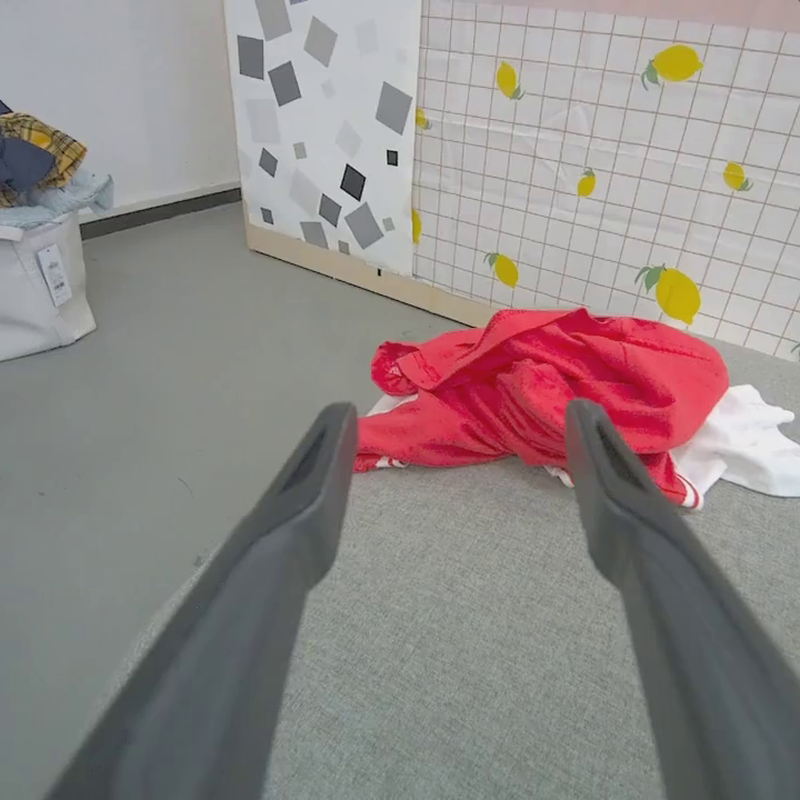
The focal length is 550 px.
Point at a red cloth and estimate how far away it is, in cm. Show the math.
Position in the image: (492, 379)
Edge pixels: (537, 463), (553, 312)
Apparent span = sqrt((553 - 537)**2 + (463 - 312)**2) = 152 px
Real span ~ 8.9 cm
Distance = focal length * real span / apparent span = 550 * 8.9 / 152 = 32.2 cm
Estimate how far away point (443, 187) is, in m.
1.131
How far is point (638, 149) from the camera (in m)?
0.909
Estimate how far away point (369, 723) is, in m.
0.210
